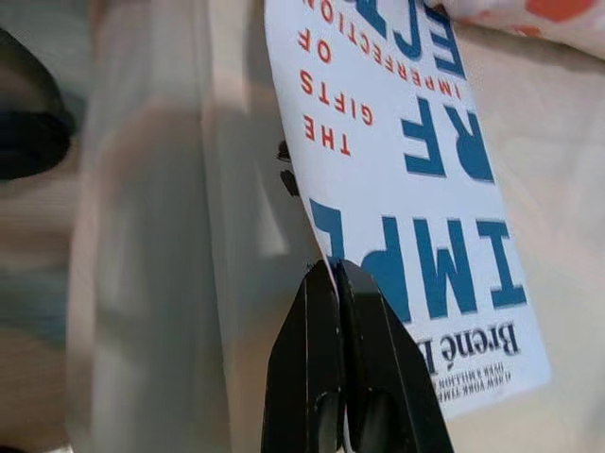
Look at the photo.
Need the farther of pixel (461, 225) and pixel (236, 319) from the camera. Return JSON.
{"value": "pixel (461, 225)"}
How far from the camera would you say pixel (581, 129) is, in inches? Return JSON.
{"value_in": 9.4}
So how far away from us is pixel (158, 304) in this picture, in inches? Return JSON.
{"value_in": 4.6}
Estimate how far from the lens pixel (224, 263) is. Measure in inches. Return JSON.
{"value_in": 4.7}
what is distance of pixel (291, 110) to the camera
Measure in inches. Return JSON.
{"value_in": 4.6}
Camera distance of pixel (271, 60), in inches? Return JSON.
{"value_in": 4.6}
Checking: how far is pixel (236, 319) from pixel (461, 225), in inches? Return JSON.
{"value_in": 3.8}
